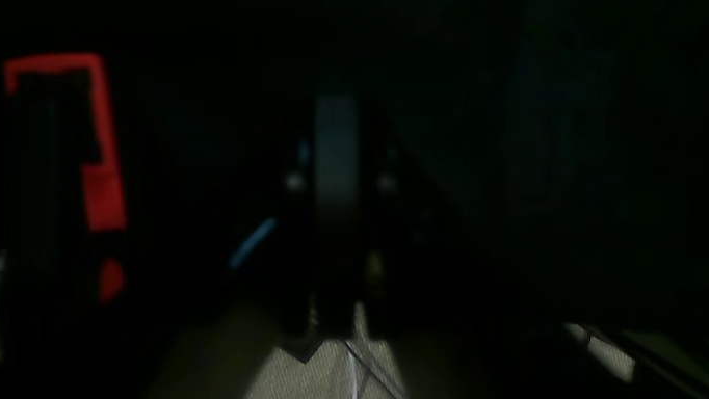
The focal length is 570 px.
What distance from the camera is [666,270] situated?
0.20 m

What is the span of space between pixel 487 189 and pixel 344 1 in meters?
0.08

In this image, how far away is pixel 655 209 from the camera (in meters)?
0.20

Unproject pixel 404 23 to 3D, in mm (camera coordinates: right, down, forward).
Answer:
(16, -57, 179)

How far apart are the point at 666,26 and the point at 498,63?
0.06m

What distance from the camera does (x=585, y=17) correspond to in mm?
185

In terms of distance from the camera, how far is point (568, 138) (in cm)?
19.0

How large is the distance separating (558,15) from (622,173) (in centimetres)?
5.7

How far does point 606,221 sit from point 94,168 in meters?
0.17

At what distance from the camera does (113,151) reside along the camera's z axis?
0.17m

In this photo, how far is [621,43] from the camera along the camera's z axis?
187mm

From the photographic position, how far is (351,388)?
1.01 metres

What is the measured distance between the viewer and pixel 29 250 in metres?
0.14

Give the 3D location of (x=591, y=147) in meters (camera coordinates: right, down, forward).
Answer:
(0.079, -0.018, 0.191)

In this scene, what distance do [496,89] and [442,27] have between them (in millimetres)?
27

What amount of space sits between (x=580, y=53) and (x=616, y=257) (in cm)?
7.0

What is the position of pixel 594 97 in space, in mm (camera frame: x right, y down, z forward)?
(79, -34, 189)

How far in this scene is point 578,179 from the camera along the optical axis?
19.2 centimetres
